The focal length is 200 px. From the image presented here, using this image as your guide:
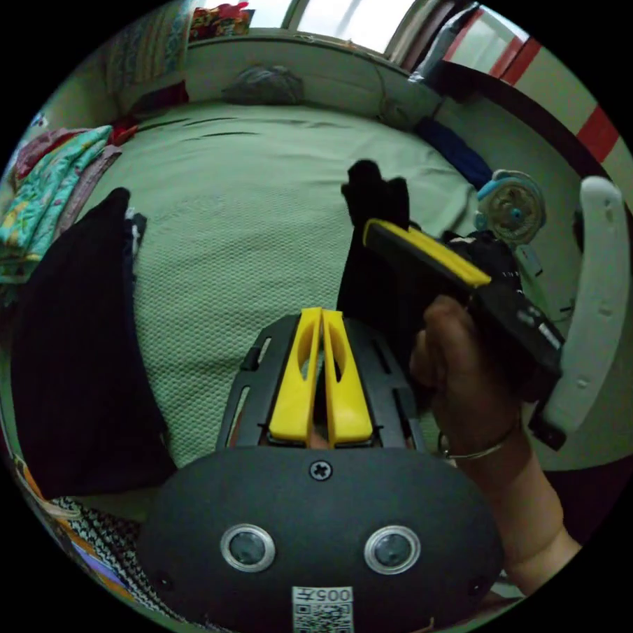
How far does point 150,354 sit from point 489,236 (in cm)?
95.2

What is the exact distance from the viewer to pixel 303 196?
1.425ft

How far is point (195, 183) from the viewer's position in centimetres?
38.3

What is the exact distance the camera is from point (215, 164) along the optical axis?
0.428 metres

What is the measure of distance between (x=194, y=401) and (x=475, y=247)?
730mm

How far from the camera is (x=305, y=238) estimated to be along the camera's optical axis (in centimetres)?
38.8

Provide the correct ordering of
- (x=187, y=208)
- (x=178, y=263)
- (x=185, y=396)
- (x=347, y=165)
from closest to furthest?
(x=185, y=396), (x=178, y=263), (x=187, y=208), (x=347, y=165)

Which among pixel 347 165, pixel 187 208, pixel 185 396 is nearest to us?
pixel 185 396

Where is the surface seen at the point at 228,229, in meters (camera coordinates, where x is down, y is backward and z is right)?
(-0.172, -0.346, -0.174)

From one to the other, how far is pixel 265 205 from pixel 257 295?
0.731ft

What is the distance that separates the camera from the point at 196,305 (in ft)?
0.929

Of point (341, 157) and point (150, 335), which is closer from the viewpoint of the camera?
point (150, 335)

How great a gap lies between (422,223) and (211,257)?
58.5 cm

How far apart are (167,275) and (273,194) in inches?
11.67

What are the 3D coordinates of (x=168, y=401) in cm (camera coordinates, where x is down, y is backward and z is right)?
(12.7, -23.4, -22.8)

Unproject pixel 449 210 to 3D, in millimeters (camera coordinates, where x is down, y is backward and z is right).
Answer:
(-407, -582, 500)

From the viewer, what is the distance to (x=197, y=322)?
27.6 cm

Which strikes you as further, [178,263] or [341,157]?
[341,157]

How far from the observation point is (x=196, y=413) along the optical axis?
0.800 ft

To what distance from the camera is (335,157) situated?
570 millimetres

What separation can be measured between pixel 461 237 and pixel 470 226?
276 mm

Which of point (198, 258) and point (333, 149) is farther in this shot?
point (333, 149)

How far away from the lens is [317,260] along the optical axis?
0.378m
